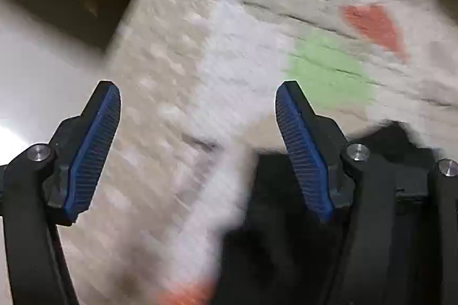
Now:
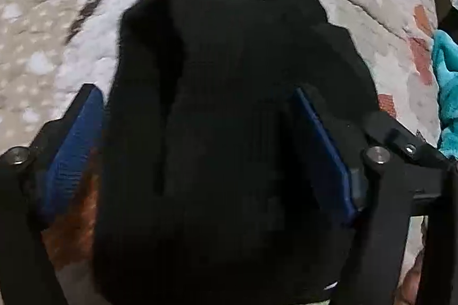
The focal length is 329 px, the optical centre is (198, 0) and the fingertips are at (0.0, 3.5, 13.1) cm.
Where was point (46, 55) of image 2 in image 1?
[155, 238]
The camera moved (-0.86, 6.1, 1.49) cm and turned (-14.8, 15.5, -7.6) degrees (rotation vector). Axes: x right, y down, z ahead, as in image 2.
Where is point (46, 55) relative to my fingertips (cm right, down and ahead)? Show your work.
In image 1: (155, 238)
Lens distortion: too large to triangulate
Depth by eye ≈ 15.3 cm
Right of the camera ≈ -7.7 cm
Down from the camera ≈ 2.8 cm
Offset = (right, down, depth) - fingertips = (-7.7, 2.8, 15.3) - (0.0, 3.5, 13.1) = (-7.7, -0.7, 2.2) cm
Between the fingers? no
